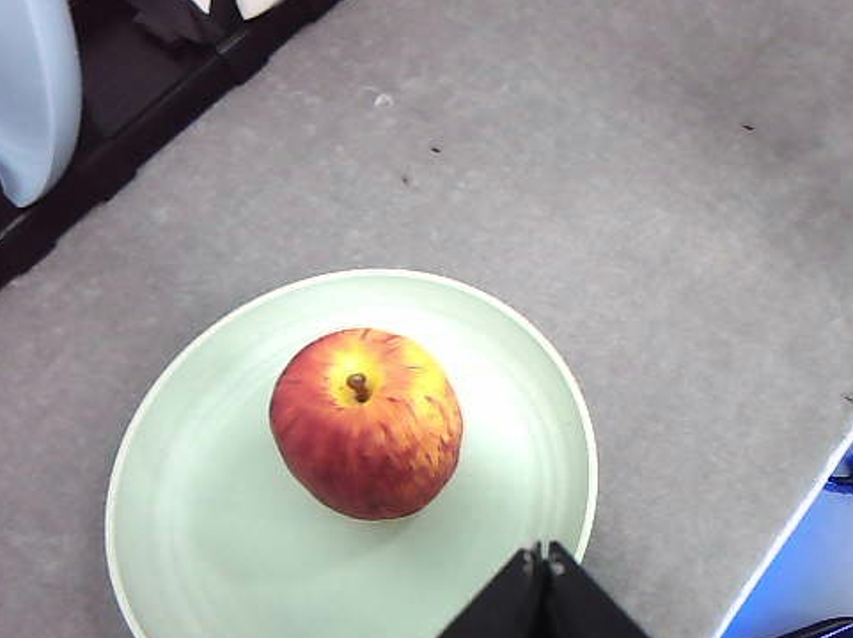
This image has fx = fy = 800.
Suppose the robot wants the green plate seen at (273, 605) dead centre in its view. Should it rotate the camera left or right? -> left
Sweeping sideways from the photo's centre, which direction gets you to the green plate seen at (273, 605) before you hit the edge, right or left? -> left
